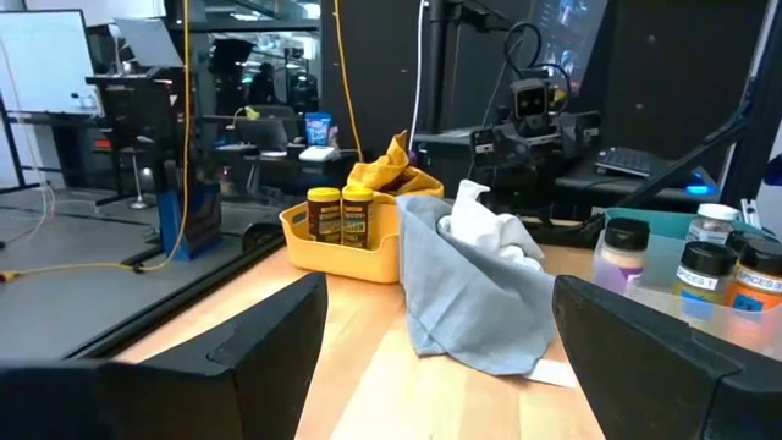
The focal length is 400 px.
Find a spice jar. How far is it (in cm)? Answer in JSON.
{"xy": [755, 287], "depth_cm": 40.3}
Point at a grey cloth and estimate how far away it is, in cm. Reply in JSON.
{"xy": [479, 298], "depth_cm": 41.7}
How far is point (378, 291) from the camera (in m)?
0.52
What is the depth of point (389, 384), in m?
0.35
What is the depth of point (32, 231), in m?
3.22
